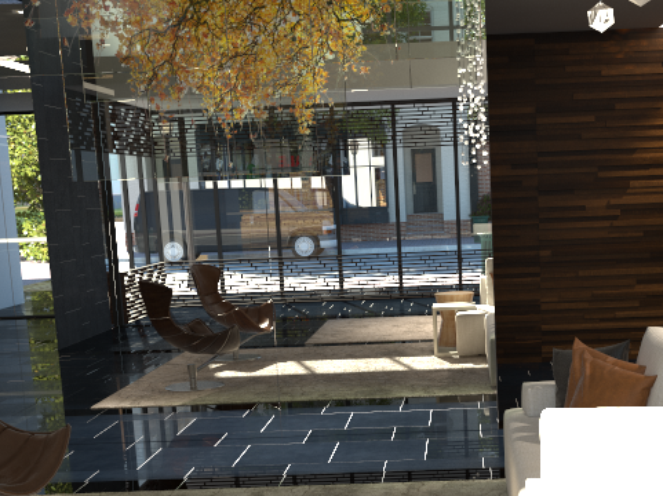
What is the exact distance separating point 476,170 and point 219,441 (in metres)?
2.37

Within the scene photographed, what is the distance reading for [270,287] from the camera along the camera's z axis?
763cm

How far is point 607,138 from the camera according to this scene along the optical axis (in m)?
10.2

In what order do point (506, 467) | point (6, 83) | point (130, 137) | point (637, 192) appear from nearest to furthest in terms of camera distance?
point (506, 467), point (130, 137), point (637, 192), point (6, 83)

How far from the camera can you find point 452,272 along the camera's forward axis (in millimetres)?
7507

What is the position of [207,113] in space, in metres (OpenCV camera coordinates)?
(-0.66, -0.71, 6.69)

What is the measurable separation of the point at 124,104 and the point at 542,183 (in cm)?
462

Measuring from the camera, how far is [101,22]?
673 cm

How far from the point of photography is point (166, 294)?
7.71 metres

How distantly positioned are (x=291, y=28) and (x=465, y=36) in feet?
3.04

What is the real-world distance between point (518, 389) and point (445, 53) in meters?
3.36

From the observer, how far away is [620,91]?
1020cm

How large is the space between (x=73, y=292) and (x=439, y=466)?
106 inches

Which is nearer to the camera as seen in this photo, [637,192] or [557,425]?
[557,425]

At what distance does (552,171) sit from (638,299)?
1.35m

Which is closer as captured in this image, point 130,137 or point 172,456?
point 130,137

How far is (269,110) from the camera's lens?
6656 millimetres

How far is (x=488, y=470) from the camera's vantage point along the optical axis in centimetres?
641

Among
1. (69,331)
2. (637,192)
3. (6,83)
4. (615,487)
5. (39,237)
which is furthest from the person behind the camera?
(39,237)

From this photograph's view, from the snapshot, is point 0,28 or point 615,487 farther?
point 0,28

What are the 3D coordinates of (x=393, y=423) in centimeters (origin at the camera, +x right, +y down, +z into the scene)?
(40, 113, 759)

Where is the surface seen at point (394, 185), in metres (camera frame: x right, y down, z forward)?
(0.40, -0.38, 7.52)

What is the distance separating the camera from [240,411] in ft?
25.2
